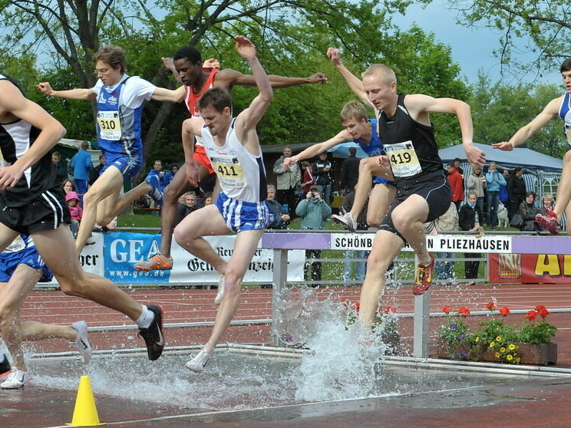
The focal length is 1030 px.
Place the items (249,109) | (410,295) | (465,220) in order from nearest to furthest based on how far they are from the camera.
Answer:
(249,109)
(410,295)
(465,220)

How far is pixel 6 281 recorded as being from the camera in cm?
850

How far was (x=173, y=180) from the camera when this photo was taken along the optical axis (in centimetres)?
986

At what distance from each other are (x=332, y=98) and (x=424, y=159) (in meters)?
42.0

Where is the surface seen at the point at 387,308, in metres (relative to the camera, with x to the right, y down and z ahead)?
(1.16, 1.08, 11.78)

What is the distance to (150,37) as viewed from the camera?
29501 millimetres

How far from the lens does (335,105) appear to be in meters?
49.7

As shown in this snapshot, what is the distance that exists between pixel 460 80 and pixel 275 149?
46.5m

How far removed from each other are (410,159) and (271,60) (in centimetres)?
2155

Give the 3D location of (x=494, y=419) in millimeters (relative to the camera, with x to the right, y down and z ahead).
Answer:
(1350, 1331, 6705)

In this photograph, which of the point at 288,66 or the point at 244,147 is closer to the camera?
the point at 244,147

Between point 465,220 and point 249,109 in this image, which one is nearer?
point 249,109

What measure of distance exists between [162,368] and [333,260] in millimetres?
3054

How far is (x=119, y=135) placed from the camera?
367 inches

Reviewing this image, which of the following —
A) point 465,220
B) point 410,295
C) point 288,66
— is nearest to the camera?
point 410,295

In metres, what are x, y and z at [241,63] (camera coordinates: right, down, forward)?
(-1.46, -4.98, 34.13)

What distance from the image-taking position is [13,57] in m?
28.5

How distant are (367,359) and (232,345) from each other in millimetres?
3378

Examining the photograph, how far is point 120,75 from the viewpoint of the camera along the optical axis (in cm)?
927

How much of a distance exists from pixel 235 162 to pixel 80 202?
1078cm

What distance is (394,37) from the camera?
97.1ft

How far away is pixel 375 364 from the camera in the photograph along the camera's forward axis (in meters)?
9.15

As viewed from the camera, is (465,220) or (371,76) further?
(465,220)
